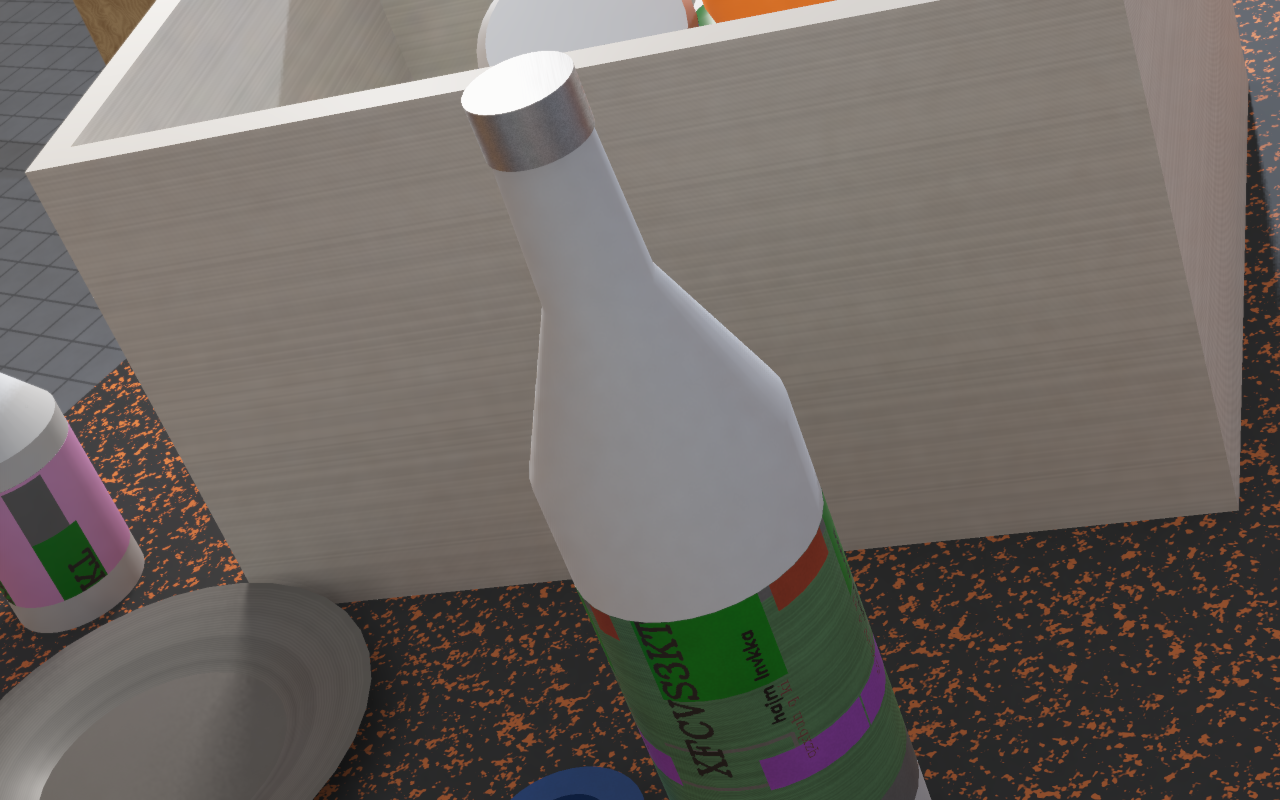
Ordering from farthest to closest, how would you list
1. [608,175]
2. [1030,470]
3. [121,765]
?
1. [121,765]
2. [1030,470]
3. [608,175]

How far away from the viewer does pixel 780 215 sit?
79.0 centimetres

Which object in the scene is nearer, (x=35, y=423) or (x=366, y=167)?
(x=366, y=167)

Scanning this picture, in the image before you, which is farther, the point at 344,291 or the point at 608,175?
the point at 344,291

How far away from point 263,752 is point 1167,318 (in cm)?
37.6

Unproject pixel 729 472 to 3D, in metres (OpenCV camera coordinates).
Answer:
(0.024, 0.019, 0.616)

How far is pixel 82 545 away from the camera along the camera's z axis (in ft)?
3.245

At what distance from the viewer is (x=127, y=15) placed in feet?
8.716

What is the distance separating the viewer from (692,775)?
678 millimetres

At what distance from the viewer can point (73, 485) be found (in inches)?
38.66

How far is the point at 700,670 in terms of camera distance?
64.6cm

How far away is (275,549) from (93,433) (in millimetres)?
229

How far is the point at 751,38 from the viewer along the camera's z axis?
749 mm

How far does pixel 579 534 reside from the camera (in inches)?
24.78

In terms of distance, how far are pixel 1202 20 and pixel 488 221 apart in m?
0.302

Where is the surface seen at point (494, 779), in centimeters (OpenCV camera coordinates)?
(-5.3, 13.7, 83.8)

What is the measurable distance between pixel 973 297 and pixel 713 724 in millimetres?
208

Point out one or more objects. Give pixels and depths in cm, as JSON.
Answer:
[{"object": "bottle", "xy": [682, 489], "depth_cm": 61.4}]
